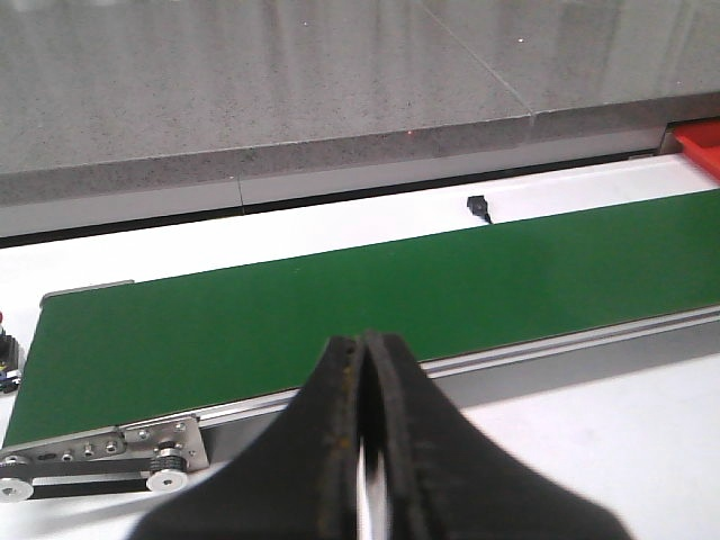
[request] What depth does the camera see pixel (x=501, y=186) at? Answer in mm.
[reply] ~735 mm
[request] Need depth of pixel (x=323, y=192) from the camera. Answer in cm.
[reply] ~70.6 cm
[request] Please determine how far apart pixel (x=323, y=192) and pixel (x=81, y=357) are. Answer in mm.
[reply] ~356 mm
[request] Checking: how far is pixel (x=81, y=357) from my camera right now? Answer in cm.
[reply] ~43.4 cm
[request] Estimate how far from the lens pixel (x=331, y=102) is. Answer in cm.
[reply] ~72.0 cm
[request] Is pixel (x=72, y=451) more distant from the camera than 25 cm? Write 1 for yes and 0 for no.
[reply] 1
